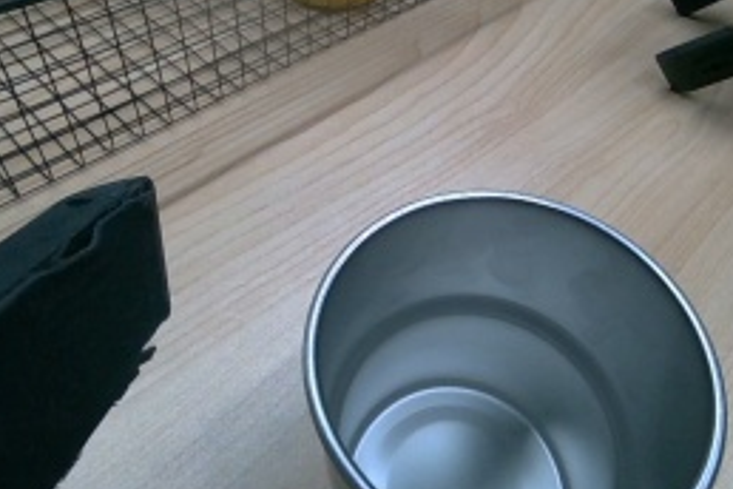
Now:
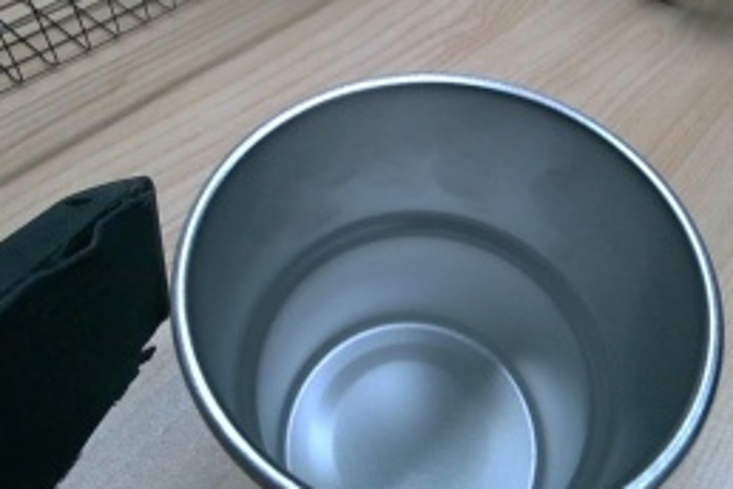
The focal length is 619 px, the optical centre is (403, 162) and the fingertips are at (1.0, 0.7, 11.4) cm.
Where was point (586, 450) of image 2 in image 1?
out of view
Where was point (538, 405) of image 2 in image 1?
[567, 468]
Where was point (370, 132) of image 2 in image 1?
[440, 234]
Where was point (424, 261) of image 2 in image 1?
[474, 336]
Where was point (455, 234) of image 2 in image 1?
[502, 315]
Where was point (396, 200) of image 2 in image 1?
[455, 285]
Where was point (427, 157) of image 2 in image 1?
[483, 254]
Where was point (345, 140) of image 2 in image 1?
[419, 240]
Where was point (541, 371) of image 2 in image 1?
[571, 439]
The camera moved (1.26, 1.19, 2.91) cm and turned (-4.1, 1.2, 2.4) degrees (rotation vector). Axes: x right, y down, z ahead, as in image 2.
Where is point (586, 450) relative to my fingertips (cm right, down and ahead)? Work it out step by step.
Same point in image 1: out of view, so can't triangulate
Depth ≈ 12.8 cm
Right of the camera = (x − centre x) × depth / focal length = (586 − 403) × 12.8 / 619 = 3.8 cm
Down from the camera = (y − centre y) × depth / focal length = (450 − 162) × 12.8 / 619 = 6.0 cm
From the fingertips = (right, down, depth) − fingertips = (3.8, 6.0, 12.8) − (1.0, 0.7, 11.4) = (2.8, 5.3, 1.4) cm
Would closing now pinch that exact spot? no
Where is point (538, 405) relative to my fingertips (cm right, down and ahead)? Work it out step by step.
Same point in image 1: (567, 468)
Lens distortion: small
With the camera's turn undone = (567, 468) rotated by (4.1, -1.2, -2.4) degrees = (560, 407)
Disparity in x = 560 − 538 = 22 px
Pixels from centre = 560 − 403 = 157 px
Depth = (focal length × move right − pixels from centre × move ahead) / disparity = (619 × 1.26 − 157 × 2.91) / 22 = (779.94 − 456.87) / 22 = 323.07 / 22 = 14.7 cm
Right of the camera = (x − centre x) × depth / focal length = (538 − 403) × 14.7 / 619 = 3.2 cm
Down from the camera = (y − centre y) × depth / focal length = (405 − 162) × 14.7 / 619 = 5.8 cm
From the fingertips = (right, down, depth) − fingertips = (3.2, 5.8, 14.7) − (1.0, 0.7, 11.4) = (2.2, 5.1, 3.3) cm
Would closing now pinch that exact spot? no
